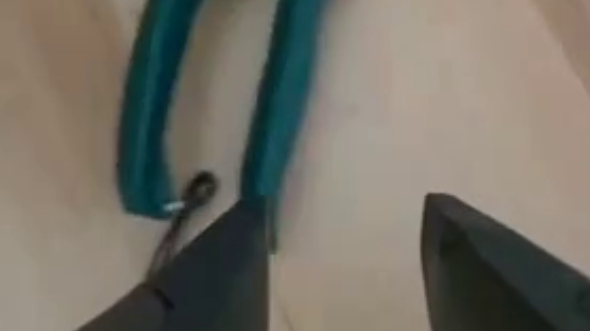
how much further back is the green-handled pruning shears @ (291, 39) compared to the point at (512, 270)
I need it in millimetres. by 102 mm
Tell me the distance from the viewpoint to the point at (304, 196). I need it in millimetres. Roughly 190 mm.
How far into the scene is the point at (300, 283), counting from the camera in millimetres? 187 mm.
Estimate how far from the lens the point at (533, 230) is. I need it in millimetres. I'd estimate 184 mm.
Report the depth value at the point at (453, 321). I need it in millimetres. The camera is 94 mm from the point at (453, 321).
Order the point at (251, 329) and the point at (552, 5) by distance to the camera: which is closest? It looks like the point at (251, 329) is nearer.
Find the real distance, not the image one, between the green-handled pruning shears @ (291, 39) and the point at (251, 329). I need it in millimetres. Just about 114 mm.
